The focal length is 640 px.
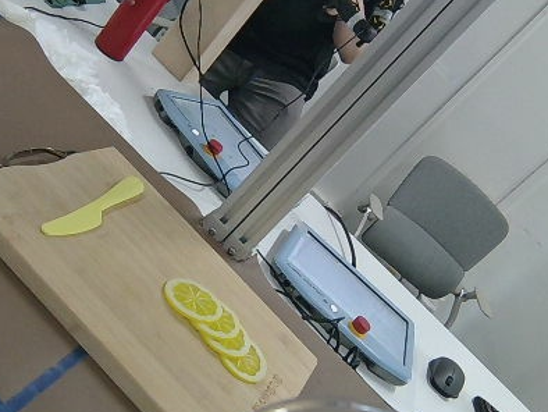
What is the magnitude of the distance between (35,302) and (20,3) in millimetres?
801

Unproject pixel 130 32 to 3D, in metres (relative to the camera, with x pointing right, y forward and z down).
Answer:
(-0.269, 1.206, -0.324)

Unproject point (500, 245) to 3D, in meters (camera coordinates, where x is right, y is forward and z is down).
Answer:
(0.899, 2.566, 0.158)

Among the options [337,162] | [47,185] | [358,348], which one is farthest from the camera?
[358,348]

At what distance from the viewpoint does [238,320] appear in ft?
2.097

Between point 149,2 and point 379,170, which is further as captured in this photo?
point 379,170

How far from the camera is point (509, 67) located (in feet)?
7.900

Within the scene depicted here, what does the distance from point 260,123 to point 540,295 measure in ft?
5.071

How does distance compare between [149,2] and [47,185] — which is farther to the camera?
[149,2]

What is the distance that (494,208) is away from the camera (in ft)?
7.811

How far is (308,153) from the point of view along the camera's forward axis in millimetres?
695

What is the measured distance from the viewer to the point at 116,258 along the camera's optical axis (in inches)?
22.62

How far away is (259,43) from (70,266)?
123.8 cm

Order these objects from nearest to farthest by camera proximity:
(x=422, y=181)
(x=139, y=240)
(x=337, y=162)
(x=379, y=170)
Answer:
(x=139, y=240)
(x=337, y=162)
(x=422, y=181)
(x=379, y=170)

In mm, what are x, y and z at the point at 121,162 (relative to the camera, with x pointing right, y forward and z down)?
(-167, 705, -48)

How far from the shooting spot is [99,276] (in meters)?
0.542

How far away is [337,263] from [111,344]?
28.77 inches

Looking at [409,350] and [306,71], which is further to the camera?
[306,71]

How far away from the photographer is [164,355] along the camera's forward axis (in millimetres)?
526

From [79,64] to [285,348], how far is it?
624 millimetres

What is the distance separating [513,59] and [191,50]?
4.888ft

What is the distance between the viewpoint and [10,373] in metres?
0.433

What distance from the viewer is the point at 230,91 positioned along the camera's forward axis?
1.701m
